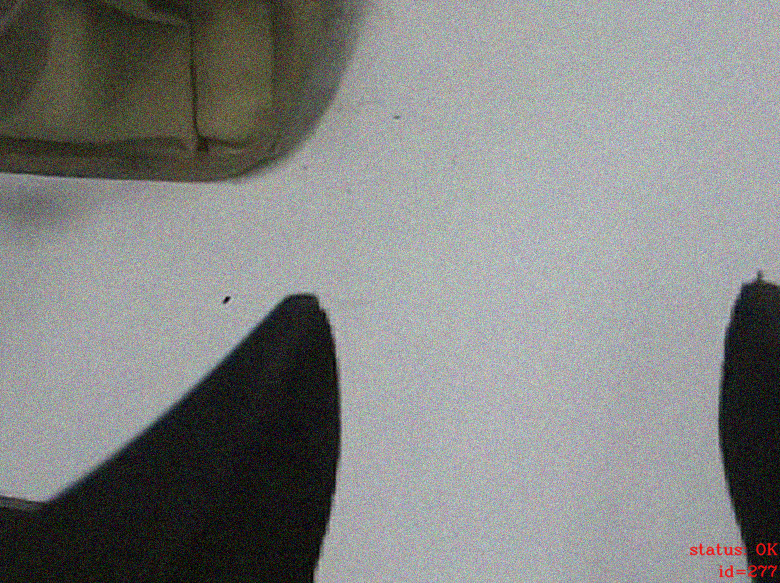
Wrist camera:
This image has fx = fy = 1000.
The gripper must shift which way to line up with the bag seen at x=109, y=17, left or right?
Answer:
left
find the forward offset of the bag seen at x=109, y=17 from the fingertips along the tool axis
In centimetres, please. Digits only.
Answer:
28.4
